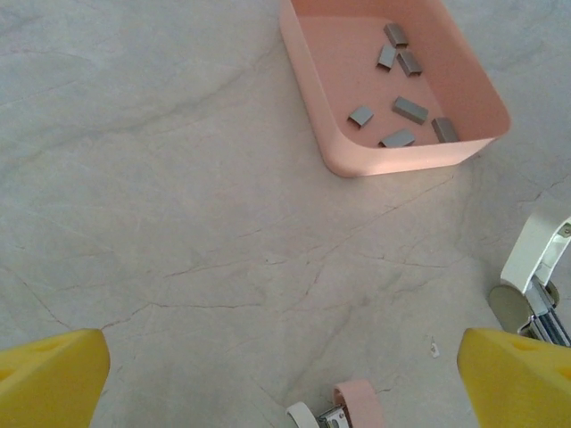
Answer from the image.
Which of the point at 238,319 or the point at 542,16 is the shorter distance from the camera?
Going with the point at 238,319.
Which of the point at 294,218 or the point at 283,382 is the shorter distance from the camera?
Going with the point at 283,382.
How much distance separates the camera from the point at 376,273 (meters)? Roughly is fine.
Looks like 0.22 m.
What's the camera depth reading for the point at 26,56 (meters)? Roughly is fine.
I'd estimate 0.24 m.
